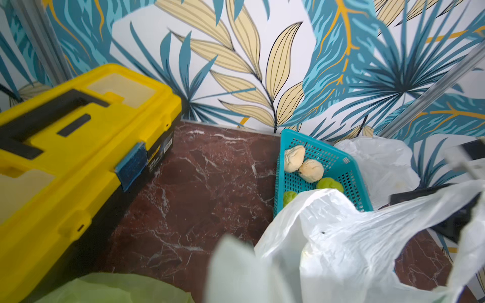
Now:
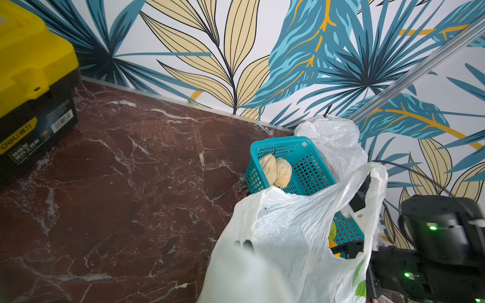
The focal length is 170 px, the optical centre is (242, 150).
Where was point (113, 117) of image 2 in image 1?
[191, 142]
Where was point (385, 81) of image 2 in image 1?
[423, 85]
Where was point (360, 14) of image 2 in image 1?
[380, 35]
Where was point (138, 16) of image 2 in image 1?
[208, 72]
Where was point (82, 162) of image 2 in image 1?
[178, 172]
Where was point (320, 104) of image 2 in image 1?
[356, 115]
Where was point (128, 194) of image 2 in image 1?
[206, 194]
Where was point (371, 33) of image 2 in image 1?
[396, 47]
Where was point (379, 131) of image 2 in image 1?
[428, 134]
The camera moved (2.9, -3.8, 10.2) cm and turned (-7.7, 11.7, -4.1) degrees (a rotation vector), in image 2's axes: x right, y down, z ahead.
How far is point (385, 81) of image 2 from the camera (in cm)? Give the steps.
Match in image 1: (423, 85)
Lens distortion: small
With the camera's turn undone = (423, 85) rotated by (7.7, -11.7, 4.1) degrees = (372, 82)
Parallax in x = 372 - 385 = -13 px
Pixels from centre = 372 - 242 = 130 px
Depth = (focal length * move right - pixels from centre * move ahead) / parallax = (170 * 2.9 - 130 * 10.2) / (-13) = (493 - 1326) / (-13) = -833 / (-13) = 64.1 cm
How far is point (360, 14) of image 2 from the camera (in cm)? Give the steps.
Match in image 1: (380, 35)
Lens distortion: small, but non-square pixels can throw off triangulation
Depth ~ 42.9 cm
